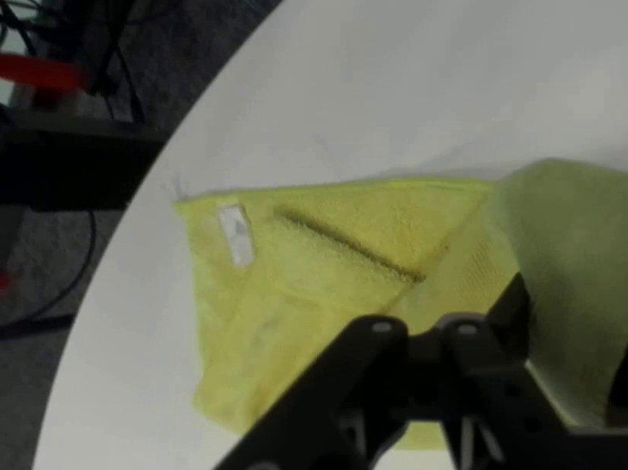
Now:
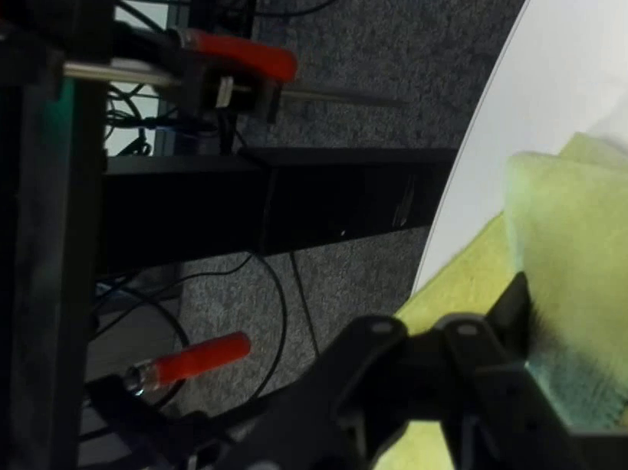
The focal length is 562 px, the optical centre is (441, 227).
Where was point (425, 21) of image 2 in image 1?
hidden
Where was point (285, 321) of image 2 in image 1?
hidden
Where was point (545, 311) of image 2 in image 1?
moved
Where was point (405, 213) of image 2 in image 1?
hidden
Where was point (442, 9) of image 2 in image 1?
hidden
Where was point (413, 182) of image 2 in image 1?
hidden
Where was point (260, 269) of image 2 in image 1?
hidden
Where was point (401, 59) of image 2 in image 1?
hidden
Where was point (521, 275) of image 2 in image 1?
on the gripper
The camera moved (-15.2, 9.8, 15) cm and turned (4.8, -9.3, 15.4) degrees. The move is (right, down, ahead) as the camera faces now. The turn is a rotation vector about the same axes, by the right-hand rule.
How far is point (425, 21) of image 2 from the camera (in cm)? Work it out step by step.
In image 1: hidden, so can't triangulate
Estimated depth ≈ 111.1 cm
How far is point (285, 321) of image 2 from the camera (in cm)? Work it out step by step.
In image 1: hidden, so can't triangulate
Estimated depth ≈ 143.8 cm
